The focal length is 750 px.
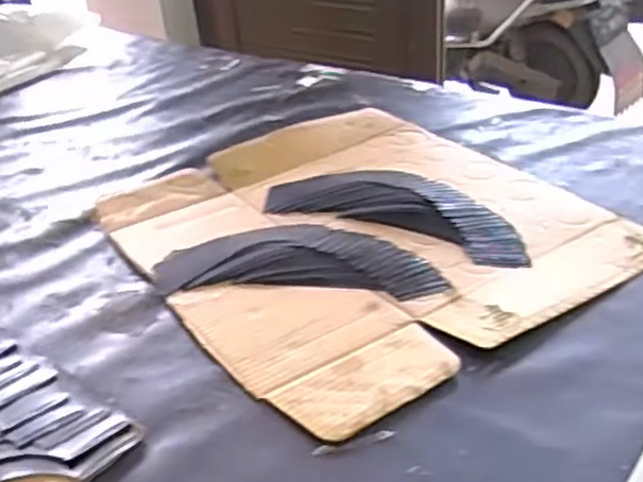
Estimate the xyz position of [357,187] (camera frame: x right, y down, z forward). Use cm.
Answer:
(3.9, -5.7, 80.5)

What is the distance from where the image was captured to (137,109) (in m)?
1.096

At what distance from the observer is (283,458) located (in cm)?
48.9

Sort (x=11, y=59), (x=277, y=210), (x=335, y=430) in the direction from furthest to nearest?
(x=11, y=59) > (x=277, y=210) > (x=335, y=430)

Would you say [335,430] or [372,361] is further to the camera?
[372,361]

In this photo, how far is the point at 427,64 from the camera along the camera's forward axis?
2.178m

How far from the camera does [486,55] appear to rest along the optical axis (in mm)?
2696

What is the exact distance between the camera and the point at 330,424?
1.665 feet

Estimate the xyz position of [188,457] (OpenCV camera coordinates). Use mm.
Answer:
(-88, 144, 497)

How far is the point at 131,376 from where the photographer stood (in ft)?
1.893

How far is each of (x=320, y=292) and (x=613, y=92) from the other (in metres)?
2.215

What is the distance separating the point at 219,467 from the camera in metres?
0.487

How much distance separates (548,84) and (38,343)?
2.355m

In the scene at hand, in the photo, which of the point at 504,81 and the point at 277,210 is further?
the point at 504,81

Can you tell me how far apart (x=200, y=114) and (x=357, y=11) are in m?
1.319

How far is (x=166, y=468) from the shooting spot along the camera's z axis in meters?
0.490

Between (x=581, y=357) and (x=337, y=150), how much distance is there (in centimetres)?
45.1

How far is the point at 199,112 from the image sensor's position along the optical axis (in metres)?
1.056

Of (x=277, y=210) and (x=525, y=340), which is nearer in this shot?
(x=525, y=340)

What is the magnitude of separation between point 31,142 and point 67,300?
1.342 ft

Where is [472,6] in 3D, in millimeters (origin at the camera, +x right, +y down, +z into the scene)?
(513, -793, 2539)

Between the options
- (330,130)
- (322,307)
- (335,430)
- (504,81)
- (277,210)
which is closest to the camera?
(335,430)

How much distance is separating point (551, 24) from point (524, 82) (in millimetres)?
228
